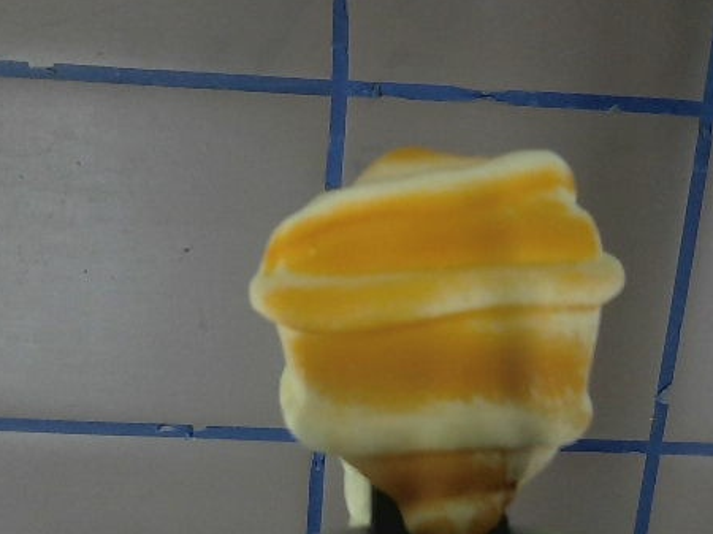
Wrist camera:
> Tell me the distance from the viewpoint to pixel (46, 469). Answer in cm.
about 52.4 cm
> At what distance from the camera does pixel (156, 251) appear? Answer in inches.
about 19.0 in
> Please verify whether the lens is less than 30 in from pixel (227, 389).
yep
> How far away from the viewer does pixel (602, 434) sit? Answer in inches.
about 20.5 in
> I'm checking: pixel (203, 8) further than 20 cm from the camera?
yep
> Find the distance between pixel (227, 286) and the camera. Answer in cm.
about 48.9 cm
